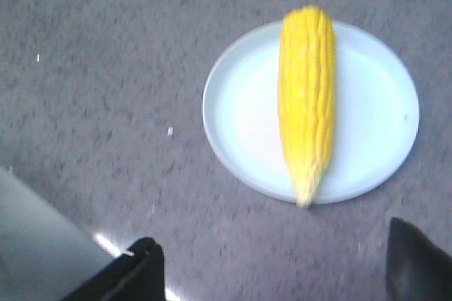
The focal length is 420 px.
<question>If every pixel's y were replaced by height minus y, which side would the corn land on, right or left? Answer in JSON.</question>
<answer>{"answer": "right"}</answer>
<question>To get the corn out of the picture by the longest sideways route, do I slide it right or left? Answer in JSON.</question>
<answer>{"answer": "left"}</answer>
